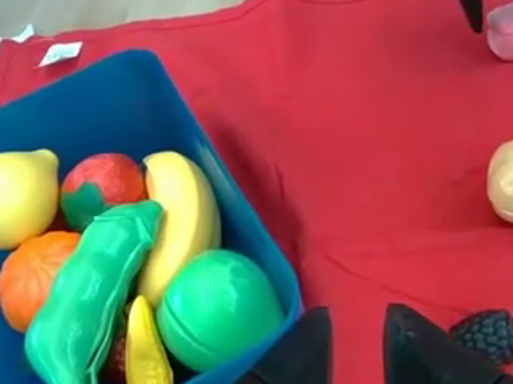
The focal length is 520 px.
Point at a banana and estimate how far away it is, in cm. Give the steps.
Location: (149, 368)
Edges: (126, 355), (164, 348)
Span in the image = sqrt((164 - 126)**2 + (355 - 348)**2) = 39 px
Actual span ~ 1.5 cm
Distance = focal length * actual span / span in the image = 520 * 1.5 / 39 = 20.0 cm
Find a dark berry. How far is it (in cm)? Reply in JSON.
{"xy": [484, 333], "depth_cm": 20.7}
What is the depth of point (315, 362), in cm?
8.0
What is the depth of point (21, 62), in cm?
39.8
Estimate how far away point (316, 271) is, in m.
0.252
